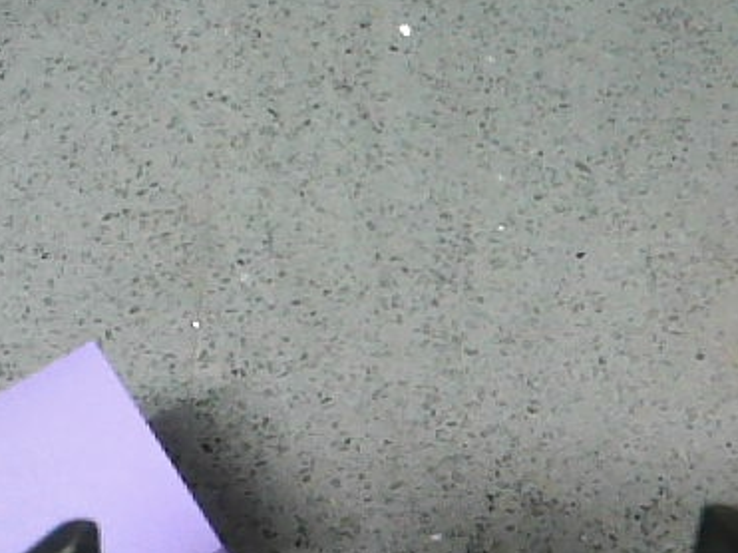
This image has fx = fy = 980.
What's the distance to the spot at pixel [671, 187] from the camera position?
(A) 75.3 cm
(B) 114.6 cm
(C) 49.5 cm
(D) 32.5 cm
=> D
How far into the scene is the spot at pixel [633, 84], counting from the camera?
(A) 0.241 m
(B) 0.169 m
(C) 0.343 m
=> C
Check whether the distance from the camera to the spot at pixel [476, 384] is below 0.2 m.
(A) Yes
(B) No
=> B
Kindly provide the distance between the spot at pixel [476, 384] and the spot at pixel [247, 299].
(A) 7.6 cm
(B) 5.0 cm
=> A
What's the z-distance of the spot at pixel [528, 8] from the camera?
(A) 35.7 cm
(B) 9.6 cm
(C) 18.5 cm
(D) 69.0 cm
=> A
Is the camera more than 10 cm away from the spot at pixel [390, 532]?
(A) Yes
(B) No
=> A
